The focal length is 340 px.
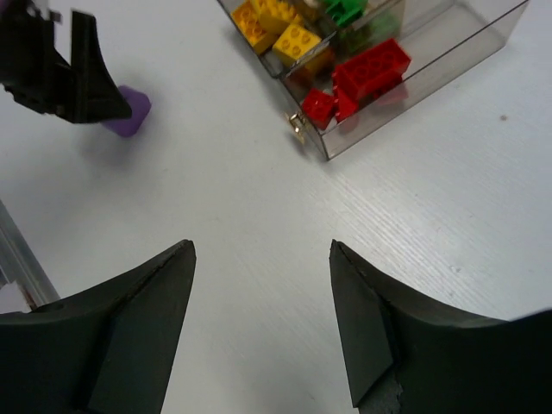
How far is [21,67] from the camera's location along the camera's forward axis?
0.963ft

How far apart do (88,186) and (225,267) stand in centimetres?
23.1

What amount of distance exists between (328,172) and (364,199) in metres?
0.049

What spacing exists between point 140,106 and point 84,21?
0.141 meters

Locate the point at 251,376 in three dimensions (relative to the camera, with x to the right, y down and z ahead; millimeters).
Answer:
(-25, 162, 331)

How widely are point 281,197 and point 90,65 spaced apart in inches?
9.02

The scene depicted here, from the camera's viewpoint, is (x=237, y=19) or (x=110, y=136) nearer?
(x=237, y=19)

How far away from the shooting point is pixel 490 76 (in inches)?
13.54

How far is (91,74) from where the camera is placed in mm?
330

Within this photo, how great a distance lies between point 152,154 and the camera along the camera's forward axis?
43.2cm

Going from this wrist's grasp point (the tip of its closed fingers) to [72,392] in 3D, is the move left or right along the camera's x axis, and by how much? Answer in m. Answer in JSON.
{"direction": "left", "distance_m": 0.034}

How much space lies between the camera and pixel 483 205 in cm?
31.5

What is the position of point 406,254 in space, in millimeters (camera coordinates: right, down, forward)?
(125, 40, 322)

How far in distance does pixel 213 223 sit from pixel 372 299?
0.311 metres

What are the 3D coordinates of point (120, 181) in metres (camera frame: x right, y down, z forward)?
(-0.202, -0.040, 0.435)

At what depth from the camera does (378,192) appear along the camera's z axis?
344 mm

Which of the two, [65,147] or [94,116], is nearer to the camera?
[94,116]

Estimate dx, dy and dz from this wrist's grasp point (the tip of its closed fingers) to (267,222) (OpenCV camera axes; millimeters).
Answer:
(-3, -5, 218)

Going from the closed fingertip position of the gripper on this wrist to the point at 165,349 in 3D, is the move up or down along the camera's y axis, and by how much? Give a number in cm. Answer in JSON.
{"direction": "down", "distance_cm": 2.9}

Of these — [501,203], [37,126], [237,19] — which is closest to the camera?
[501,203]

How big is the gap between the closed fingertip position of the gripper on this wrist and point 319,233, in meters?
0.206

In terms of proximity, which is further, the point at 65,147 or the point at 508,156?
the point at 65,147

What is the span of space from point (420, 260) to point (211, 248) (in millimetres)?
216

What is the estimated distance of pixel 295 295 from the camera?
34.0 cm

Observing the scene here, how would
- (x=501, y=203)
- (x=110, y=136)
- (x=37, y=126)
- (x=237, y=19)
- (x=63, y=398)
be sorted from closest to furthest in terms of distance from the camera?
1. (x=63, y=398)
2. (x=501, y=203)
3. (x=237, y=19)
4. (x=110, y=136)
5. (x=37, y=126)

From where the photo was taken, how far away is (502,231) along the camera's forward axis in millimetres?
305

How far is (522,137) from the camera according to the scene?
12.63 inches
